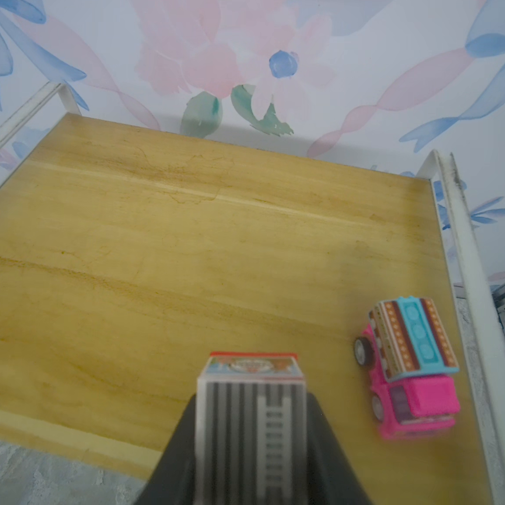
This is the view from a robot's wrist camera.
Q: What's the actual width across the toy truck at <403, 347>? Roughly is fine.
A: 0.04 m, roughly.
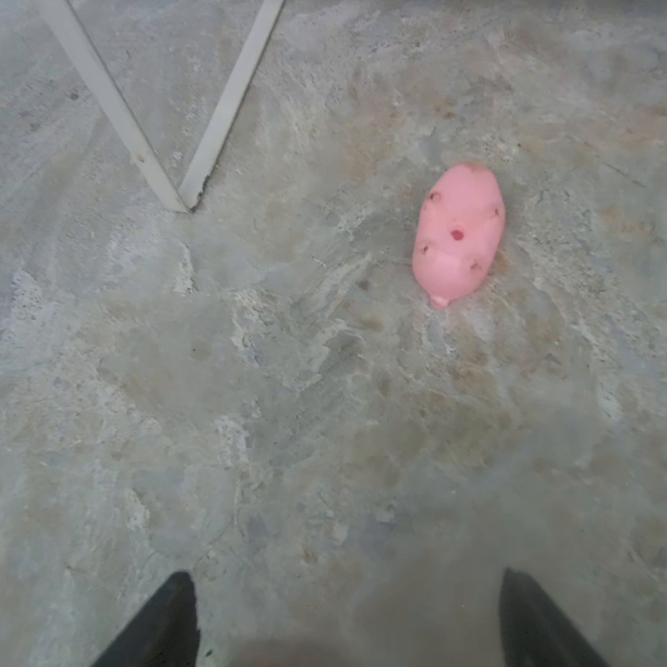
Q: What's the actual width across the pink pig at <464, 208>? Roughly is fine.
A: 0.03 m, roughly.
